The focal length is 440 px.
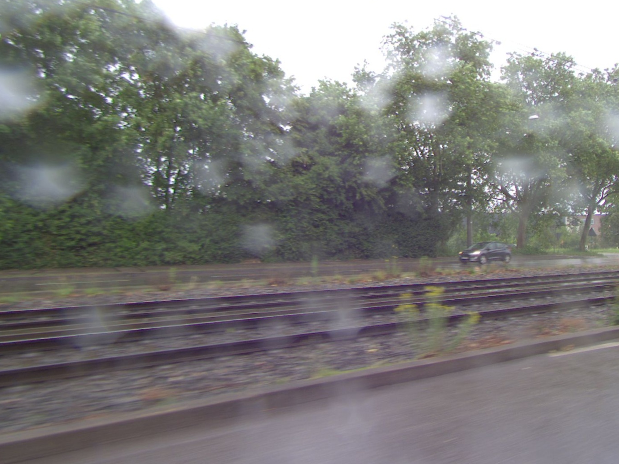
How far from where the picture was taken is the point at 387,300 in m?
9.30

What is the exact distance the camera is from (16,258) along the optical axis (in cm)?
2192

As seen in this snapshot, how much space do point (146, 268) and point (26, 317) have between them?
1301 centimetres

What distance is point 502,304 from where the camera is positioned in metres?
9.17

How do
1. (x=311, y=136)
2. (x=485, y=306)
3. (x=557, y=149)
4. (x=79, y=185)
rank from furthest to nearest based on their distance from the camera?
(x=557, y=149), (x=311, y=136), (x=79, y=185), (x=485, y=306)

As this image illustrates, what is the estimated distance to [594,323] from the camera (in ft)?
20.9

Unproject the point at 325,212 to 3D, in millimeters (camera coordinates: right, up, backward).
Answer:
(1107, 1267, -29301)

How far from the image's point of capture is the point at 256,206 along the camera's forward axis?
27.5 meters

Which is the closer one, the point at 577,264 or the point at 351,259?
the point at 577,264

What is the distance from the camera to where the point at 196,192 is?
2553 centimetres

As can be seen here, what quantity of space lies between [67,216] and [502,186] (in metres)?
35.9

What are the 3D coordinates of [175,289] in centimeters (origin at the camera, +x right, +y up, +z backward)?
(-323, -134, -1115)

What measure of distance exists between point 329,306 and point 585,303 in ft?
18.2

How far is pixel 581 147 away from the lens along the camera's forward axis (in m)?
32.7

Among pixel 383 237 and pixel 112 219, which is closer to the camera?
pixel 112 219

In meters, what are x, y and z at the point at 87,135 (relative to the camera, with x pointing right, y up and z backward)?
(-12.52, 5.29, -26.48)

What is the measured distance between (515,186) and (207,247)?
3269 cm

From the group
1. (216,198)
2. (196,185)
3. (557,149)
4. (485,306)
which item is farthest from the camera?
(557,149)

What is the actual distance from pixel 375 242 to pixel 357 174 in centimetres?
515

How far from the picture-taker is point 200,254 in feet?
84.3

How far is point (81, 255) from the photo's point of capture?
2324 centimetres

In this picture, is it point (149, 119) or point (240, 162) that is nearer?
point (149, 119)

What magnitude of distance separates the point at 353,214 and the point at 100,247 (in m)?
15.5
